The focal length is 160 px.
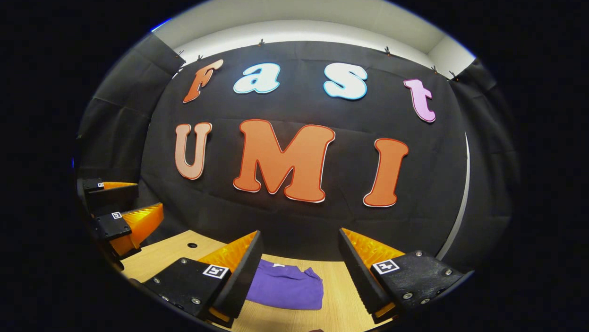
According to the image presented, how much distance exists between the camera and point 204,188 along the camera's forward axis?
586mm

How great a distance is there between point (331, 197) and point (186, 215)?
752 millimetres

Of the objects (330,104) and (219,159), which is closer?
(330,104)

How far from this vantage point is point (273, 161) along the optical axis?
52.5cm

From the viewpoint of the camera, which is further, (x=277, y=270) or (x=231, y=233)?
(x=231, y=233)

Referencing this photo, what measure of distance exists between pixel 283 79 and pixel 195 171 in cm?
58.9

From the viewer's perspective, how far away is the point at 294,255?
611 mm

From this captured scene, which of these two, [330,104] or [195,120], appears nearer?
[330,104]

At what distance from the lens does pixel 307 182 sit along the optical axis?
1.724ft

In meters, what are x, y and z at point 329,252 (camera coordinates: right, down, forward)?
(0.167, 0.462, 0.588)

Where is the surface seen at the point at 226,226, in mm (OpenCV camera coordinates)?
(-325, 322, 611)

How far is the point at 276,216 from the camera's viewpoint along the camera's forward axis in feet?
1.860

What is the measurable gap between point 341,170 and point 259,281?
57.2 cm

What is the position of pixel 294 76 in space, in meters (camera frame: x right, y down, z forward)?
(0.000, -0.413, 0.513)

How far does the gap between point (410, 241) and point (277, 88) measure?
1051 mm

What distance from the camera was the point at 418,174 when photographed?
1.585 feet

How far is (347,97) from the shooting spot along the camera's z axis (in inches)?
19.33

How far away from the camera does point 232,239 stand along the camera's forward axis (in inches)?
24.67

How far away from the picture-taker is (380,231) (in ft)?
1.766

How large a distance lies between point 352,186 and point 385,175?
14.3 centimetres

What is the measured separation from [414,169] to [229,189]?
777 mm
